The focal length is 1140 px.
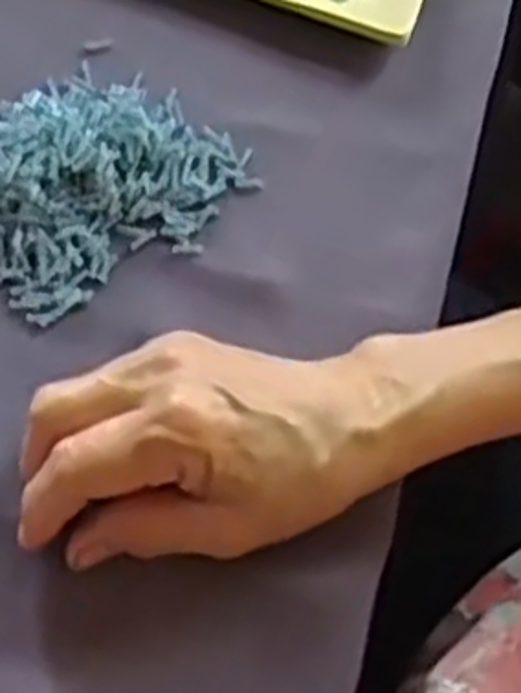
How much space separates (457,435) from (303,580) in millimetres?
74

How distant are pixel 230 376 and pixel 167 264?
0.079 m

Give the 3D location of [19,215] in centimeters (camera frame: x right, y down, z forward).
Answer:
(-9.2, -5.0, 42.7)

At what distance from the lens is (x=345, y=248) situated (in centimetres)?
45.3

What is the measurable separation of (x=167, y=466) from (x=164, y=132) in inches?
6.02

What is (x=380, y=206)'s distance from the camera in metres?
0.464

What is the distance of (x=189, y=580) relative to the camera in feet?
1.318

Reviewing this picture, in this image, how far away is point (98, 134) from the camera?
1.430ft

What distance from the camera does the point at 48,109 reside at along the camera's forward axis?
0.440 m

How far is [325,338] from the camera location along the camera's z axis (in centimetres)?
43.4

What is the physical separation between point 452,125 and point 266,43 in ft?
0.277

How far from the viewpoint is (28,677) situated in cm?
38.2

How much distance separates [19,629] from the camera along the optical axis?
386 mm

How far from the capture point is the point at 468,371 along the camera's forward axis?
392mm

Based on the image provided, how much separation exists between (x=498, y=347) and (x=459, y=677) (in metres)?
0.110

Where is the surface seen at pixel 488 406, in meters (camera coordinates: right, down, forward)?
(0.074, 0.019, 0.386)

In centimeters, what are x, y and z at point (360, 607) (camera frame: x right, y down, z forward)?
(3.4, 8.9, 40.6)
